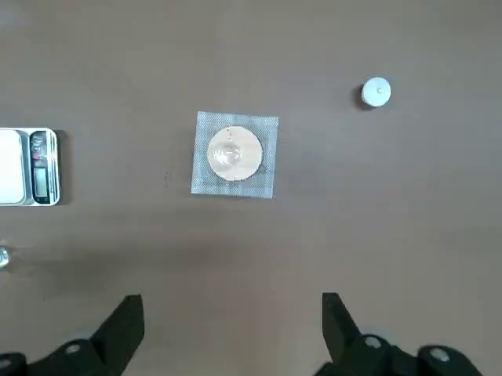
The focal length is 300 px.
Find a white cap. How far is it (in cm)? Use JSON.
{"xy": [376, 92], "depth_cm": 54.6}
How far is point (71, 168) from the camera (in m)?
0.59
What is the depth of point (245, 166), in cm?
46.0
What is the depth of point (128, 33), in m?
0.58
